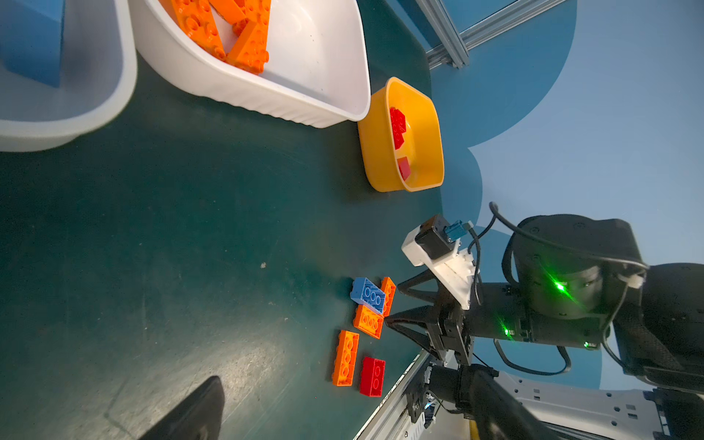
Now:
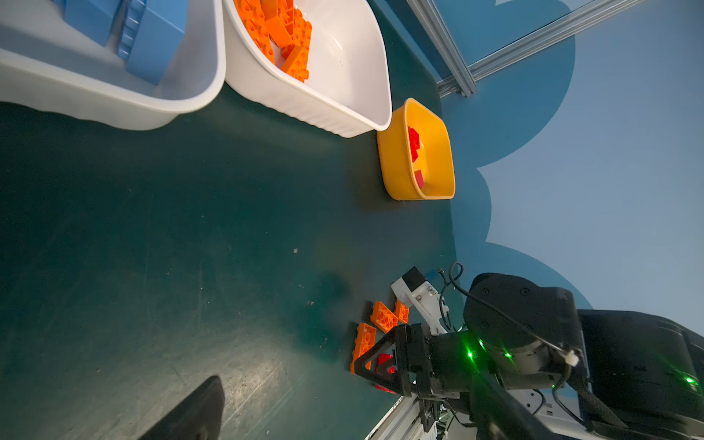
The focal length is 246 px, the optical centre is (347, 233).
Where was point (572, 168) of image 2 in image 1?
[567, 147]
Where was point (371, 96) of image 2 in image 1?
[347, 80]
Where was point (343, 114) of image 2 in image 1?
[310, 107]
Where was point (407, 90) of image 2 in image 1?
[392, 65]
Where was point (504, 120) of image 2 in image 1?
[497, 95]
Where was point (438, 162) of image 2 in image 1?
[426, 146]
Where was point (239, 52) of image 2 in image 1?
[164, 41]
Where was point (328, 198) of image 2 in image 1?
[301, 201]
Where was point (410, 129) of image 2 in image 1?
[395, 112]
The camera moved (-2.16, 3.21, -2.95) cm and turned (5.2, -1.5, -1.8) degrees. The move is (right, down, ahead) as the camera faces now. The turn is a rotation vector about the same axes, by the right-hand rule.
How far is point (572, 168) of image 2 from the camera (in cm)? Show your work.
In image 1: (567, 147)
Lens distortion: small
With the camera's turn undone = (567, 147) rotated by (-5.2, 1.5, 1.8) degrees = (575, 177)
Parallax in y = 177 - 168 = 9 px, too small to triangulate
Estimated depth ≈ 62.1 cm
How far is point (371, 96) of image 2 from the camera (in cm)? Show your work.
In image 1: (347, 80)
Lens distortion: small, but non-square pixels can throw off triangulation
Estimated depth ≈ 35.9 cm
